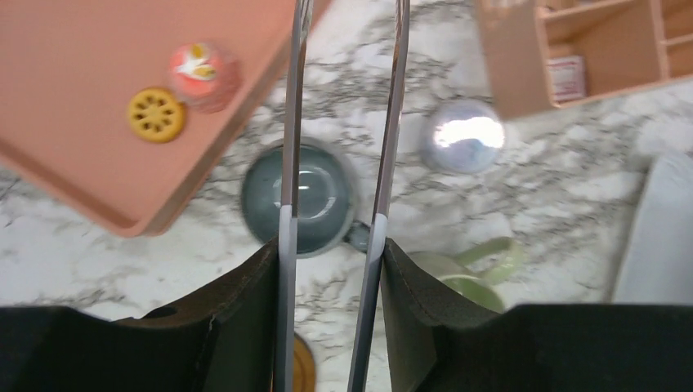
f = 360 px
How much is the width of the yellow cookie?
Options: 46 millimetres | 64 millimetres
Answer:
46 millimetres
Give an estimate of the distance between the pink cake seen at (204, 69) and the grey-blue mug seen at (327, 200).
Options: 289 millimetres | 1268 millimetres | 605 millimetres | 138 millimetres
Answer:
138 millimetres
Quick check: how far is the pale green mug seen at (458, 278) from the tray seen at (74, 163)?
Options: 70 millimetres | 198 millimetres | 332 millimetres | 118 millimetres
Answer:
332 millimetres
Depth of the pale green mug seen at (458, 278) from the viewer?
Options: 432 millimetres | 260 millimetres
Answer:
260 millimetres
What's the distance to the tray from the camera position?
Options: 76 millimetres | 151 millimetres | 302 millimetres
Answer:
302 millimetres
